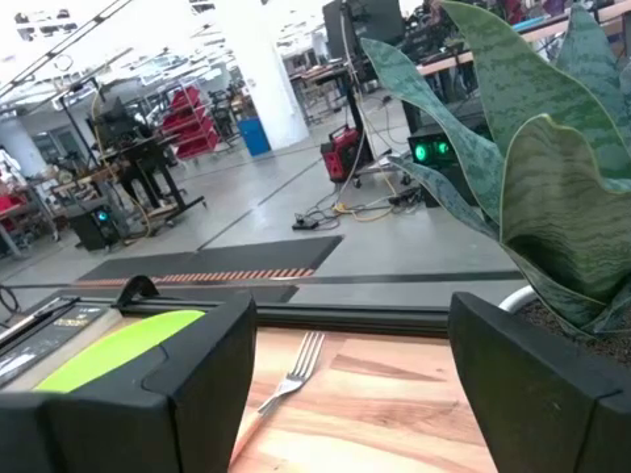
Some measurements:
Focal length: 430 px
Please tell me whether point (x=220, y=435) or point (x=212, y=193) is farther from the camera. point (x=212, y=193)
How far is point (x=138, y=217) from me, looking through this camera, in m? 5.04
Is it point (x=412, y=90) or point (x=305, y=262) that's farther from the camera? point (x=305, y=262)
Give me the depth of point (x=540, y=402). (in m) 0.07
